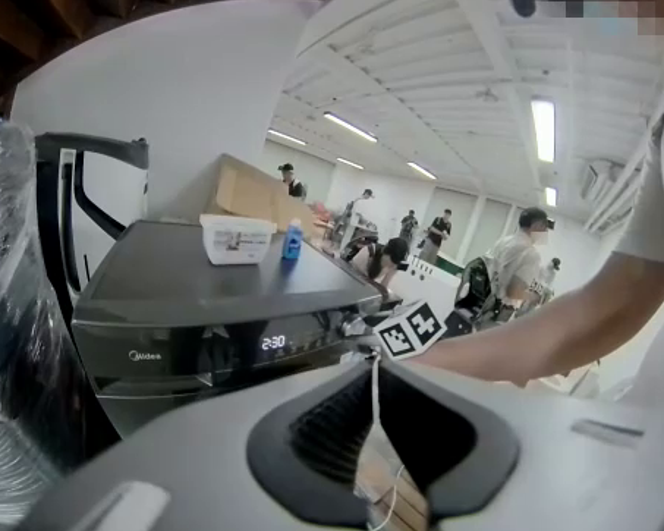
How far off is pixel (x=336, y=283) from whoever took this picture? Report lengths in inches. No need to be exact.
about 21 in
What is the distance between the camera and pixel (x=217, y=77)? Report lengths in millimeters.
about 1111 mm
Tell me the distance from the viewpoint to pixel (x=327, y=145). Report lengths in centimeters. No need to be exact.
about 471 cm
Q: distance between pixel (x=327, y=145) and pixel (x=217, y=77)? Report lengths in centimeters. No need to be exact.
about 398 cm
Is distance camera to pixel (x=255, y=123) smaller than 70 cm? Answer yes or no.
no
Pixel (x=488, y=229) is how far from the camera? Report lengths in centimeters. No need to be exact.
about 378 cm
